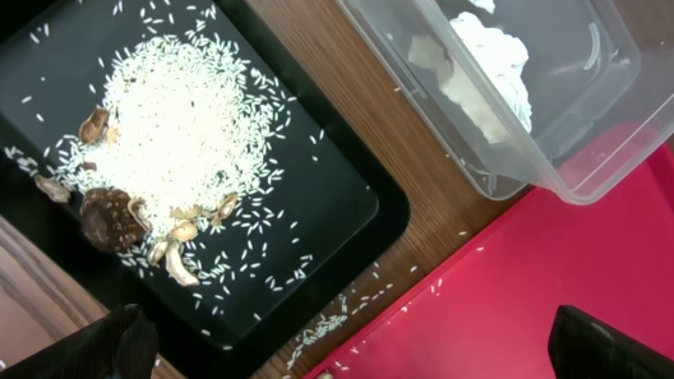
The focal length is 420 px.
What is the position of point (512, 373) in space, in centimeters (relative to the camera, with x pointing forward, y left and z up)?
(36.6, -15.7, -16.5)

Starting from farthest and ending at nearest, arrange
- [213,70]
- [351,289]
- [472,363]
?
[472,363] > [351,289] > [213,70]

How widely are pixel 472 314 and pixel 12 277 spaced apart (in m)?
0.343

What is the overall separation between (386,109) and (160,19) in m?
0.169

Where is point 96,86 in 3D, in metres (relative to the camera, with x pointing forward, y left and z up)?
(0.275, 0.158, 0.068)

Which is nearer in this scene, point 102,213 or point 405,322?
point 102,213

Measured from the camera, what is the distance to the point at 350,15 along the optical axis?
0.301m

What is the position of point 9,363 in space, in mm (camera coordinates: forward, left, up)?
(289, 222, -118)

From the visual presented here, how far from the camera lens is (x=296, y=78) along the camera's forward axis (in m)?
0.285

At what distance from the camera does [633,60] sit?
33.6 cm

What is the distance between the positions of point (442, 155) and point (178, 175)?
20.0cm

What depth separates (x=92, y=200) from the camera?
273 millimetres

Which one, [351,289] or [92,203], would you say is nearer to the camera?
[92,203]

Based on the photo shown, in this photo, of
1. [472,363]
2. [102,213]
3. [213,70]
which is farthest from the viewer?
[472,363]

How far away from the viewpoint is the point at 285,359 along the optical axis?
12.82 inches

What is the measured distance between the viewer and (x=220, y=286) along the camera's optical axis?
1.009ft

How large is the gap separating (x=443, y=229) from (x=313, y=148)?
0.126 metres

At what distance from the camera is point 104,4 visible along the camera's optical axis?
270 millimetres

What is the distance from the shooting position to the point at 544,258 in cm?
35.9

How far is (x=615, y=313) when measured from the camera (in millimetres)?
382

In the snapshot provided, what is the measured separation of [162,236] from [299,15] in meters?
0.184

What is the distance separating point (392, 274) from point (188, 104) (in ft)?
0.657

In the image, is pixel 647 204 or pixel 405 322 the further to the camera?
pixel 647 204
